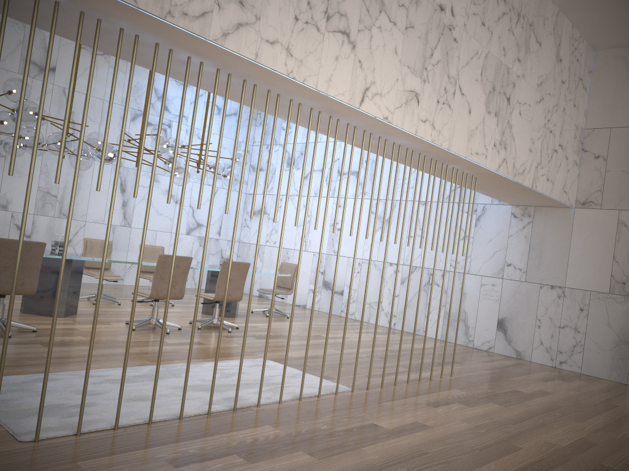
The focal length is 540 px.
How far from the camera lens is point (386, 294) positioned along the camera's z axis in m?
10.7

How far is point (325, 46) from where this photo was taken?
4148mm

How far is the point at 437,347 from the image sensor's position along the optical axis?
885cm

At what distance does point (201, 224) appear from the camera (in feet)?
42.8

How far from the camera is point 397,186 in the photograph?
1080cm

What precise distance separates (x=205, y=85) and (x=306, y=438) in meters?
2.83

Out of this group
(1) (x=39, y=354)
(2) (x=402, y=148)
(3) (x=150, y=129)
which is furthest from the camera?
(3) (x=150, y=129)

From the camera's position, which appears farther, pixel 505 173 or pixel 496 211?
pixel 496 211

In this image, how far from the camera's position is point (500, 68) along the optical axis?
6285 mm

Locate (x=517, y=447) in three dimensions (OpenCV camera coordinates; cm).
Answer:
(156, 163, 419)

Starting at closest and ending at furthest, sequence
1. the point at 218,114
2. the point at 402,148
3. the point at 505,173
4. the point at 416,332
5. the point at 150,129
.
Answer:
the point at 402,148, the point at 505,173, the point at 416,332, the point at 150,129, the point at 218,114

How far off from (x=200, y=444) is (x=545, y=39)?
21.6 ft

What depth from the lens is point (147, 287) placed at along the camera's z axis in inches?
469

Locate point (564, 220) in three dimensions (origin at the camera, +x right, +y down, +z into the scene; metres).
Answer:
(3.94, -0.24, 8.57)

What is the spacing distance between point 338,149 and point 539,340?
18.9ft

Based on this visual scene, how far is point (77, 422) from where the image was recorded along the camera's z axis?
134 inches

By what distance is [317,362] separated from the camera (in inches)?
251

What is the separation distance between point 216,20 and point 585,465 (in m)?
4.03

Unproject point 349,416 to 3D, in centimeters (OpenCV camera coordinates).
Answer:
(28, 146, 441)

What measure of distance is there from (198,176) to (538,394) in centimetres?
611

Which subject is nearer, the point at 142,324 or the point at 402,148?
the point at 402,148

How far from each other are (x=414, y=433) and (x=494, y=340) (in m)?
5.43

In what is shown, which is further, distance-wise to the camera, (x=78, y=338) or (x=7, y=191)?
(x=7, y=191)
